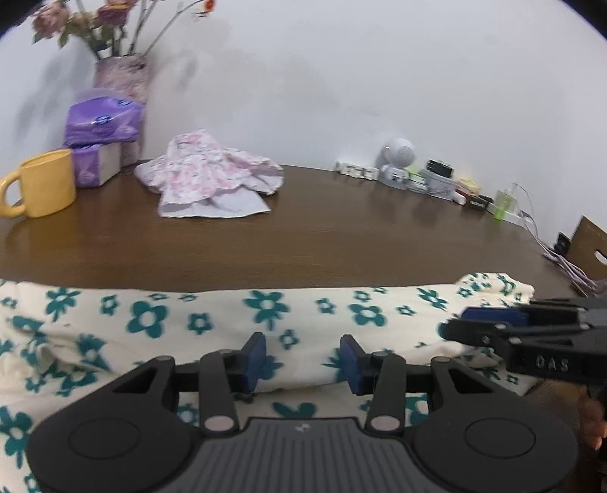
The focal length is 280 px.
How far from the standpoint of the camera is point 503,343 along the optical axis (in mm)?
136

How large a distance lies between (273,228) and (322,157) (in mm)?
436

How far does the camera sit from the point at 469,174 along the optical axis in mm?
791

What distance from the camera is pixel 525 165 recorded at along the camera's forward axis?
81.6 cm

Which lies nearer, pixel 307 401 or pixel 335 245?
pixel 307 401

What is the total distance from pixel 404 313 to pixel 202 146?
379 mm

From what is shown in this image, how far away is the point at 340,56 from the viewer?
52.8cm

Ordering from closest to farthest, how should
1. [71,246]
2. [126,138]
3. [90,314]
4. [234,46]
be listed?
[90,314] < [71,246] < [126,138] < [234,46]

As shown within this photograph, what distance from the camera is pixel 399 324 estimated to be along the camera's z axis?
198 mm

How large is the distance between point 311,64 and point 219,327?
648mm

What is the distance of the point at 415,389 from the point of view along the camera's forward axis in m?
0.09

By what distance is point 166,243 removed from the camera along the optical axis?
260mm

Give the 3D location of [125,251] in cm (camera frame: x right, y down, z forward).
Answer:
(-17.3, -2.3, 23.5)

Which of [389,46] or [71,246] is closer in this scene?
[71,246]

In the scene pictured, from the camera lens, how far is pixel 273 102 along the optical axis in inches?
22.50

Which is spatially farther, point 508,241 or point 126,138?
point 508,241

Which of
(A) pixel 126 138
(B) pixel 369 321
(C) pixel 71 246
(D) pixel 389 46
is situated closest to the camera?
(B) pixel 369 321

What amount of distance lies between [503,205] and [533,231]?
0.603ft

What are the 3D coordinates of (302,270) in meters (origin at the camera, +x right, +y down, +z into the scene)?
(0.000, -0.005, 0.266)

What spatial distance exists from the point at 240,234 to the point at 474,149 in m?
0.86

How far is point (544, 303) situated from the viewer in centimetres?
16.8

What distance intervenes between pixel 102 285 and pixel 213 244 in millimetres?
120

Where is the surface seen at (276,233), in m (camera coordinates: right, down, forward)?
(-0.031, -0.048, 0.322)
